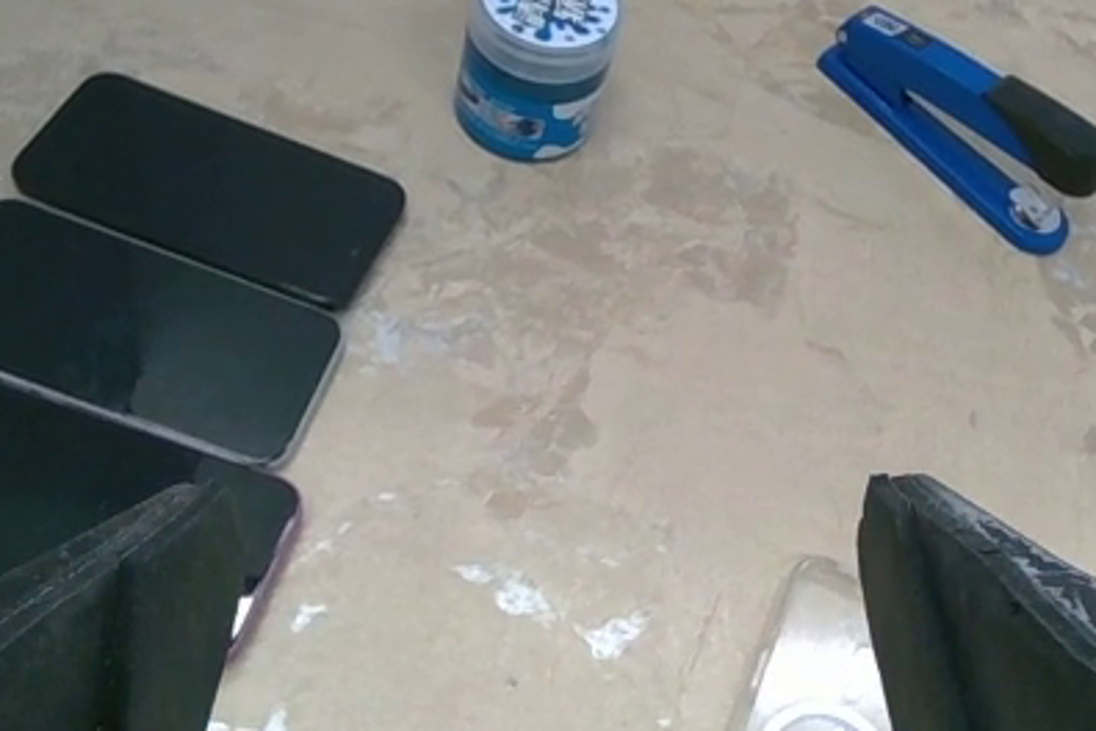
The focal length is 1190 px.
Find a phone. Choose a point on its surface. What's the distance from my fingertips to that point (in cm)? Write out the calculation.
Where the fingertips would meet: at (555, 504), depth ≈ 14.8 cm
Phone: at (156, 167), depth ≈ 48.1 cm
Forward = object depth - fingertip depth = 48.1 - 14.8 = 33.3 cm
Right of the fingertips ≈ -17.9 cm
Down from the fingertips ≈ -8.0 cm
Distance = √(forward² + right² + down²) = √(33.3² + (-17.9)² + (-8.0)²) = 38.6 cm
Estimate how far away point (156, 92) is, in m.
0.501
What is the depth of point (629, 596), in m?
0.434
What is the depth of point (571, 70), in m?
0.493
